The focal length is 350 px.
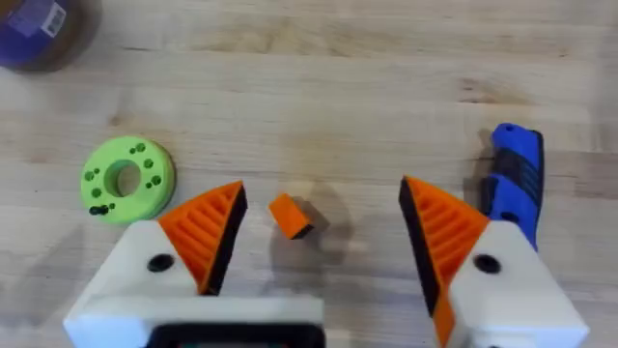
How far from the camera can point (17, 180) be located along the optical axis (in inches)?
14.75

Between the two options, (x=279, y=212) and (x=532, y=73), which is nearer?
(x=279, y=212)

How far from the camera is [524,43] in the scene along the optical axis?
379mm

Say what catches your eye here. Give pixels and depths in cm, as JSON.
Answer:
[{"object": "screwdriver", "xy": [517, 184], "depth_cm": 31.4}, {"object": "small orange block", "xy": [291, 215], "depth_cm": 27.8}]

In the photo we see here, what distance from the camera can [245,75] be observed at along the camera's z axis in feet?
1.268

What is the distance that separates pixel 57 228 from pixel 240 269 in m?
0.197

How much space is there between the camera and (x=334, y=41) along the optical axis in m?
0.389

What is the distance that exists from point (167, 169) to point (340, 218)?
0.179 m

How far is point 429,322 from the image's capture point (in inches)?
13.00

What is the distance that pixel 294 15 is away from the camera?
397 millimetres

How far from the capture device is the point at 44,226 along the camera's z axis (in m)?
0.364

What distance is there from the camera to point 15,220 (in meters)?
0.367

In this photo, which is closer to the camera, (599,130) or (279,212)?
(279,212)

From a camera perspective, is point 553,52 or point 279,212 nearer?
point 279,212

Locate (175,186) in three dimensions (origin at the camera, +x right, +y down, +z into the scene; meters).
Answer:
(-0.143, 0.018, 0.366)

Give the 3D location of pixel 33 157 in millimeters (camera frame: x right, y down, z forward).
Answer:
(-301, -13, 379)

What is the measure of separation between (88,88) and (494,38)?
450 millimetres

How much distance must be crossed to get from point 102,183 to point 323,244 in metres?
0.226
